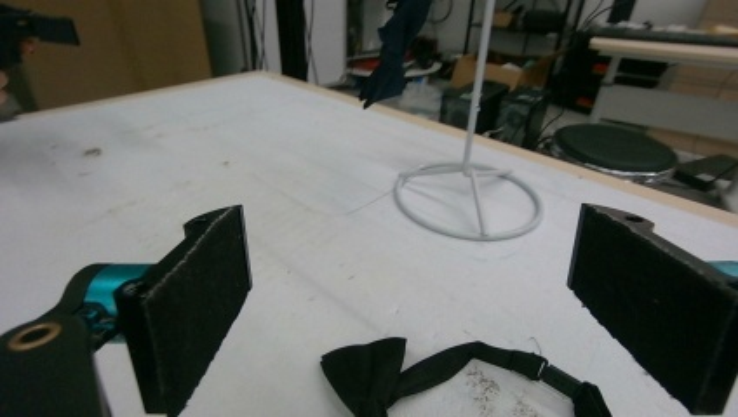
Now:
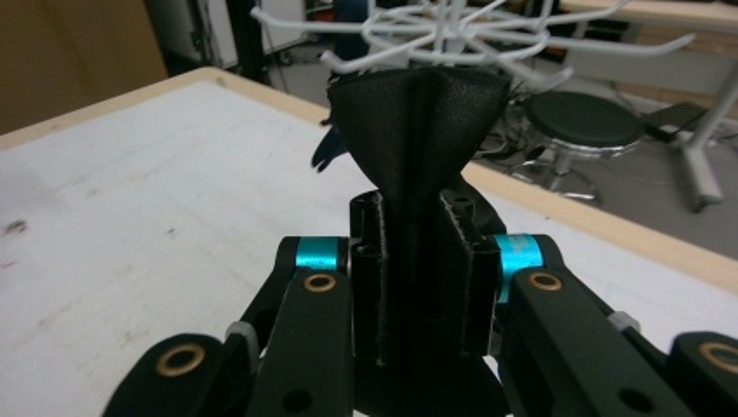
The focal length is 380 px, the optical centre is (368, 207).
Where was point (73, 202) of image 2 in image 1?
[142, 141]
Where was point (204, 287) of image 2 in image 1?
[254, 199]
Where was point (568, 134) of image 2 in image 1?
[600, 159]
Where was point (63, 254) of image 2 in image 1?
[131, 171]
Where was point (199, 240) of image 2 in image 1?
[251, 170]
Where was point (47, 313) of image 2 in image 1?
[115, 206]
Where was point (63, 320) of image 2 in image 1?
[128, 211]
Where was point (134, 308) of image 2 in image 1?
[191, 208]
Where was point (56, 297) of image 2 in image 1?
[123, 197]
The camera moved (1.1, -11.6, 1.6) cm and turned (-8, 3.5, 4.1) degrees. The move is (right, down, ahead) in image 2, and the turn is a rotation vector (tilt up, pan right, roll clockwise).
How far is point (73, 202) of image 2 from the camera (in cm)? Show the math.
In image 1: (142, 141)
Lens distortion: small
Without the rotation = (142, 141) rotated by (8, -3.5, -4.1) degrees = (95, 99)
Parallax in y = 99 − 202 = -103 px
Pixels from centre = 99 − 207 = -108 px
Depth = (focal length × move down − pixels from centre × move ahead) / parallax = (380 × (-11.6) − (-108) × 1.6) / (-103) = (-4408 − (-172.8)) / (-103) = -4235.2 / (-103) = 41.1 cm
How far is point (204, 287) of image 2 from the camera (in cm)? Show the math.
In image 1: (254, 199)
Lens distortion: small
Without the rotation = (254, 199) rotated by (8, -3.5, -4.1) degrees = (224, 154)
Parallax in y = 154 − 287 = -133 px
Pixels from centre = 154 − 207 = -53 px
Depth = (focal length × move down − pixels from centre × move ahead) / parallax = (380 × (-11.6) − (-53) × 1.6) / (-133) = (-4408 − (-84.8)) / (-133) = -4323.2 / (-133) = 32.5 cm
